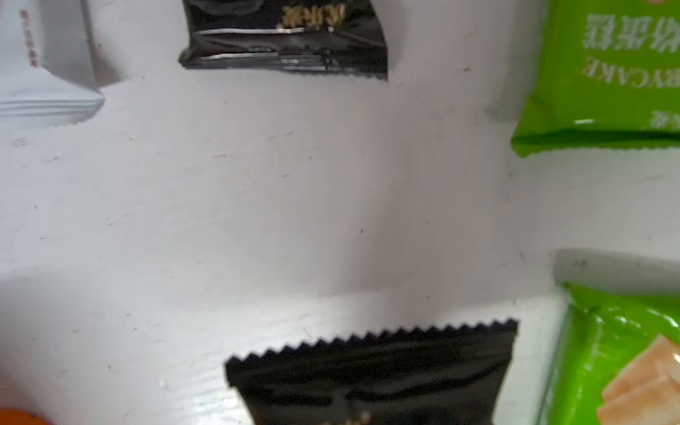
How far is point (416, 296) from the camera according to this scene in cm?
12.3

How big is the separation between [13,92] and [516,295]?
0.483ft

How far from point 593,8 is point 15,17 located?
0.14m

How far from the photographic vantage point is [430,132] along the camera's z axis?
0.369 ft

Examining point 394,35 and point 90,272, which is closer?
point 394,35

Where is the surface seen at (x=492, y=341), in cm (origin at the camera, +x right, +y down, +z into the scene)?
(2.5, 1.9, 6.3)

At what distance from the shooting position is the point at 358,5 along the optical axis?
0.10 metres

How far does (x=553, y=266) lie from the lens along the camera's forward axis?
0.380 feet

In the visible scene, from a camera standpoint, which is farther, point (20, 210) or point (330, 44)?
point (20, 210)

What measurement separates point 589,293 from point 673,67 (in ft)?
0.19

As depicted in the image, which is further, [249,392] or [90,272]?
[90,272]

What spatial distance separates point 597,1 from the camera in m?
0.09

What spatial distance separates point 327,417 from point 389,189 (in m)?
0.07

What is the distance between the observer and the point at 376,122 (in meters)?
0.11

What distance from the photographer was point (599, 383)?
108 mm

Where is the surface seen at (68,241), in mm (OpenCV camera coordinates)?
(-83, 8, 132)

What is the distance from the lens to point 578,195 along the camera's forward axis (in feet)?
0.36
